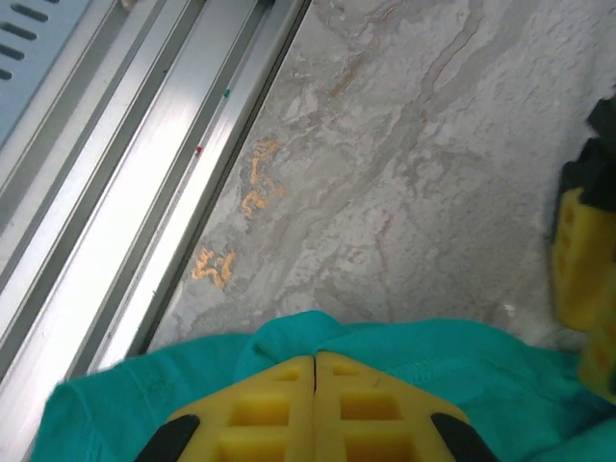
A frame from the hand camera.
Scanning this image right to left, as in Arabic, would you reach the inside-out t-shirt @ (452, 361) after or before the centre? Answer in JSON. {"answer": "before"}
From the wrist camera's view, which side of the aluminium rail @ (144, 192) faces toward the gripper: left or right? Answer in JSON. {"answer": "right"}
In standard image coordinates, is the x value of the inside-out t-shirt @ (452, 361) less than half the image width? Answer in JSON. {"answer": "no"}
